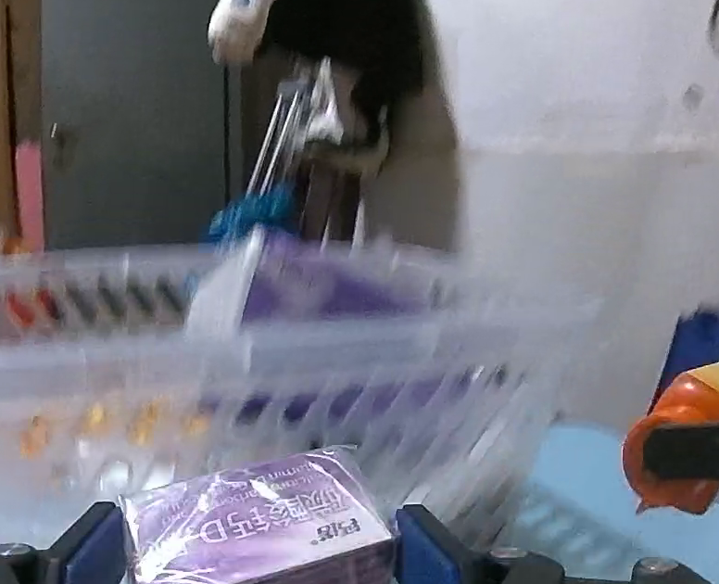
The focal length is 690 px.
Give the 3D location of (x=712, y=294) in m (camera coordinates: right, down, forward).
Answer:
(0.483, -0.008, 0.858)

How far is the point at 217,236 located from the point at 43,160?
3.431 ft

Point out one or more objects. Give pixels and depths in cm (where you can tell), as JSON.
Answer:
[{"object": "clear plastic basket", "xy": [71, 372]}, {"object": "larger purple package", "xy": [314, 285], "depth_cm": 29.9}, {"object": "grey door", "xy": [129, 74], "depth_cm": 246.1}, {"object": "small purple box", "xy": [258, 558]}]

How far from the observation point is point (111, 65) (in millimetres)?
2418

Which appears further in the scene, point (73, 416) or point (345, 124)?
point (345, 124)

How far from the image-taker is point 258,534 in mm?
141

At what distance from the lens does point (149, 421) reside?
19.8 centimetres

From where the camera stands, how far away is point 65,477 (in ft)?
0.621

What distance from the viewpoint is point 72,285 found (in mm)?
335

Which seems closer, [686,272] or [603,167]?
[686,272]

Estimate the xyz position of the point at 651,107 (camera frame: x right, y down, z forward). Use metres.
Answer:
(0.434, -0.276, 0.934)

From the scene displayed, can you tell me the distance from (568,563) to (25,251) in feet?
8.006

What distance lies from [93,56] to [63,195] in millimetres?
547

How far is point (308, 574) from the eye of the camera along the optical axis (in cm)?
13.4

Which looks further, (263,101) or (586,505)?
(263,101)

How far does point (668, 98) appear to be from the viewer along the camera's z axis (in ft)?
2.963

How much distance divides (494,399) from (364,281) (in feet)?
0.269

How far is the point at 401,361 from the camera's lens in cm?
22.5
